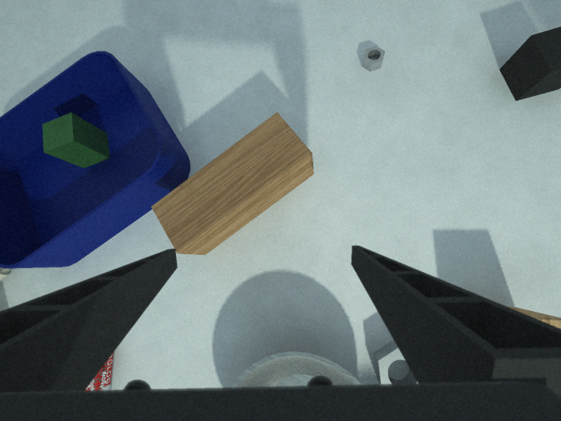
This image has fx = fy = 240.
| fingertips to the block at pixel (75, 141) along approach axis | 11.1cm |
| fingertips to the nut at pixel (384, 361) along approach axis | 1.4cm |
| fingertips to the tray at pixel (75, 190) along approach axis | 14.0cm |
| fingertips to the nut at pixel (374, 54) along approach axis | 13.6cm |
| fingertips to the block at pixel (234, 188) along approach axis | 5.6cm |
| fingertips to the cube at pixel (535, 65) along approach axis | 7.5cm |
